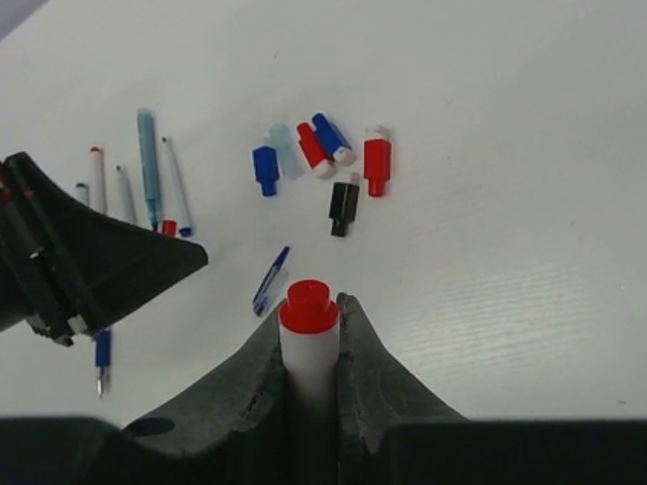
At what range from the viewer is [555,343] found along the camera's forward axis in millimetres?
297

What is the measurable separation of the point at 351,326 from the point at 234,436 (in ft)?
0.17

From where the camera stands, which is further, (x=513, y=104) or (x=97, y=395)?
(x=97, y=395)

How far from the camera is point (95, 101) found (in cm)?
55.1

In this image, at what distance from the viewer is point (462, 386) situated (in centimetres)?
32.2

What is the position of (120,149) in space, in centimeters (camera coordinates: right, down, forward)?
(-17.5, -8.0, 52.2)

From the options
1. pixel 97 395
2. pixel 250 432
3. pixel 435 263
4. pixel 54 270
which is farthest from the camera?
pixel 97 395

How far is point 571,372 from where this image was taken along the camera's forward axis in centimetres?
29.1

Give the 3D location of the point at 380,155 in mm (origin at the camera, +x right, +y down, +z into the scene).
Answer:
(34, -52, 359)

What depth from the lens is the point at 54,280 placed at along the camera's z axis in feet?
1.01

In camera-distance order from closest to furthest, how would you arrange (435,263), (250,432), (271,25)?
(250,432)
(435,263)
(271,25)

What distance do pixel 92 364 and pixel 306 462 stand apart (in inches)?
17.41

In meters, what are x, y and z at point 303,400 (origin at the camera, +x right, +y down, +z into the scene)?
(-0.004, 0.028, 0.109)

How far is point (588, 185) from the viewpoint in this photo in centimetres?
29.7

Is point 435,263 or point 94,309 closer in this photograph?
point 94,309

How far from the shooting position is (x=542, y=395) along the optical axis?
29.8cm

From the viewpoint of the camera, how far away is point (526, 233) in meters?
0.31

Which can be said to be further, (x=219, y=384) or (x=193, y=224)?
(x=193, y=224)

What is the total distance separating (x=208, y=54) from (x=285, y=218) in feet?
0.52

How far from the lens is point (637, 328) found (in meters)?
0.28

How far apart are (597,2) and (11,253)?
1.045 feet

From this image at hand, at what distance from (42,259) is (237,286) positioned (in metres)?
0.15

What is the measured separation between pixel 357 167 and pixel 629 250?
165 millimetres
